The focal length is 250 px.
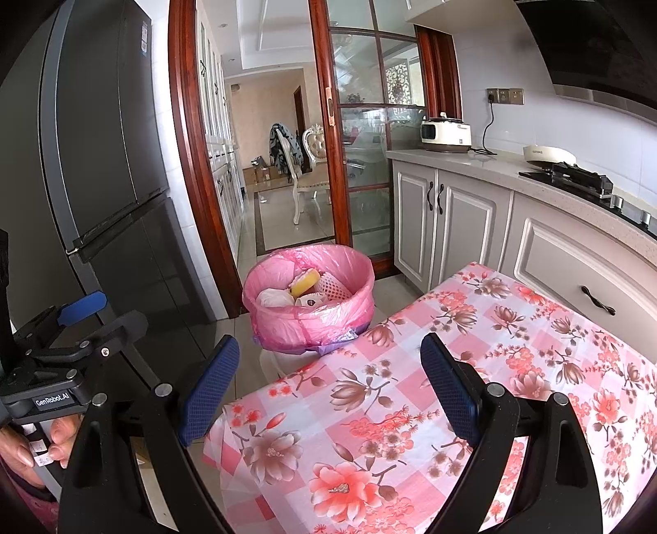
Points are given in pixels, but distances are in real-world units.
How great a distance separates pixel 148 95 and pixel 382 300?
1.60 m

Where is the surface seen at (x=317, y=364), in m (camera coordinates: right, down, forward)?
(-0.021, 0.138, 0.359)

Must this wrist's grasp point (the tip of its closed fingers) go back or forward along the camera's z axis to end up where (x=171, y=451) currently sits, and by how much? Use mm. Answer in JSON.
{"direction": "back", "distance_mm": 83}

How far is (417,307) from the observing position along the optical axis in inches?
17.29

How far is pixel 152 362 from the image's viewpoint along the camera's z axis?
566mm

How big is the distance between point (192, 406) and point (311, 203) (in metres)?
3.38

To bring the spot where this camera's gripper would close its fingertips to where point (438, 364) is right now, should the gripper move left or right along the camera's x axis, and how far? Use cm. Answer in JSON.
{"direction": "right", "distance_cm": 4.4}

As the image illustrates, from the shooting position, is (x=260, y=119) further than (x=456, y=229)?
Yes

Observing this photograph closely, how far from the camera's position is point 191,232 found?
1.11 m

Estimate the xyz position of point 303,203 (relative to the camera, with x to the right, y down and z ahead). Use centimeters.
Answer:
(-31.8, -77.9, 282.4)

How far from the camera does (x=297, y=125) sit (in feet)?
16.13

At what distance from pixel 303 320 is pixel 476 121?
4.883 ft

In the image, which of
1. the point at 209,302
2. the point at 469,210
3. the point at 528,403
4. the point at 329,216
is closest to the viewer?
the point at 528,403

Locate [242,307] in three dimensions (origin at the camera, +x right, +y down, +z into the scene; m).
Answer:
(-0.538, 0.217, 1.467)

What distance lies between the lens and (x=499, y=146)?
3.342ft

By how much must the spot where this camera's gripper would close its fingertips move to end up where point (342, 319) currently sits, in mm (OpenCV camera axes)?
(15, 34, 239)

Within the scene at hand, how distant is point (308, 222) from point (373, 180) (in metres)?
1.36

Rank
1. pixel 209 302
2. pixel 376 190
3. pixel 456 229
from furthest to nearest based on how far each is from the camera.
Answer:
pixel 376 190
pixel 209 302
pixel 456 229

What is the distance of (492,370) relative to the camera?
0.964ft

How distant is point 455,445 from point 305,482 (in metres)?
0.18

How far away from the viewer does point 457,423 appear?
0.237 ft

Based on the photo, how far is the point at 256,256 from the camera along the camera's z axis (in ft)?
6.88

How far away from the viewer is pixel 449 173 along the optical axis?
0.82m

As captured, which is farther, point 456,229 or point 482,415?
point 456,229

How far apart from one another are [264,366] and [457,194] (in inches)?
33.97

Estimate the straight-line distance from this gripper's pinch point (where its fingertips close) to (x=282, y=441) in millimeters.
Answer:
220

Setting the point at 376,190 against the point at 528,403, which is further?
the point at 376,190
